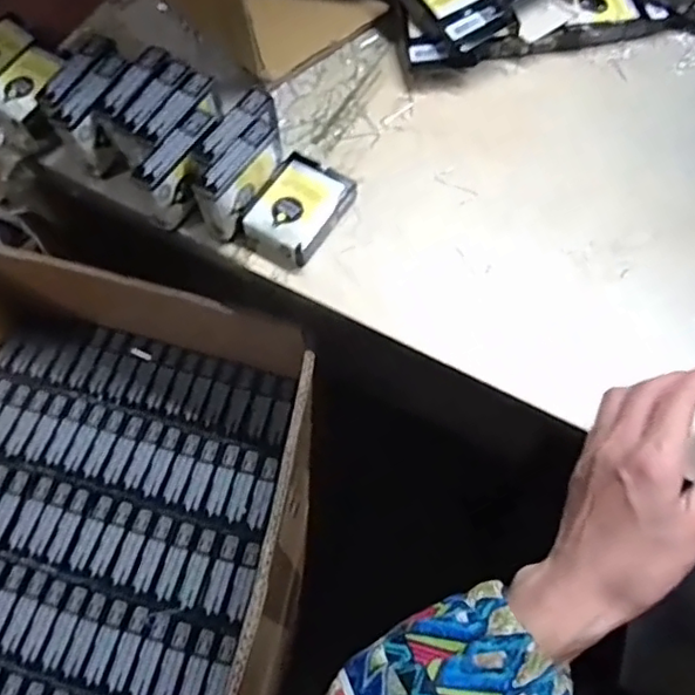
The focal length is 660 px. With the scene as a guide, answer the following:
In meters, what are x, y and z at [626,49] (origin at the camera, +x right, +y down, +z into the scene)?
(0.229, -0.244, 0.530)

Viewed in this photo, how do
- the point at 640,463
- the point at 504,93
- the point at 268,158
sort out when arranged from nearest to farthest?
the point at 640,463, the point at 268,158, the point at 504,93

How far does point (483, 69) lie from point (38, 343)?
0.48 metres

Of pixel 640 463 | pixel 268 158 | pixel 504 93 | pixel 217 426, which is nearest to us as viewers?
pixel 640 463

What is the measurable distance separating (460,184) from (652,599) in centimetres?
31.3

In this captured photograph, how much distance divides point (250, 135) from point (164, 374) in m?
0.27

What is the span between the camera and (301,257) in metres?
0.47

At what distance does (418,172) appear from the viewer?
506mm

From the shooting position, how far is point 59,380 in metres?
0.63

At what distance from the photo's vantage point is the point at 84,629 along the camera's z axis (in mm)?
548

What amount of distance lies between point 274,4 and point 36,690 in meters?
0.59

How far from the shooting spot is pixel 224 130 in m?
0.46

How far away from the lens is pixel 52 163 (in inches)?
20.63

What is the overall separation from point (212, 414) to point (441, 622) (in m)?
0.34

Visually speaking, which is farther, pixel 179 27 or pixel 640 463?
pixel 179 27

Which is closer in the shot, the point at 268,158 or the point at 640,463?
the point at 640,463

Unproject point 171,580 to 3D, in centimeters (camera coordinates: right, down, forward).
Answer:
(-14.4, 19.1, 55.6)

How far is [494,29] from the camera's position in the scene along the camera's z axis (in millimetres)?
521

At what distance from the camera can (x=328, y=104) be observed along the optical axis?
53.9cm

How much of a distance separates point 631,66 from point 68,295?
20.90 inches

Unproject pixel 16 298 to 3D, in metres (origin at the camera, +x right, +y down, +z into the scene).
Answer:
(-0.299, -0.045, 0.617)

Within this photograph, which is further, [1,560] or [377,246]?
[1,560]

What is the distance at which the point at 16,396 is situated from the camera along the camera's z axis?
0.63 meters
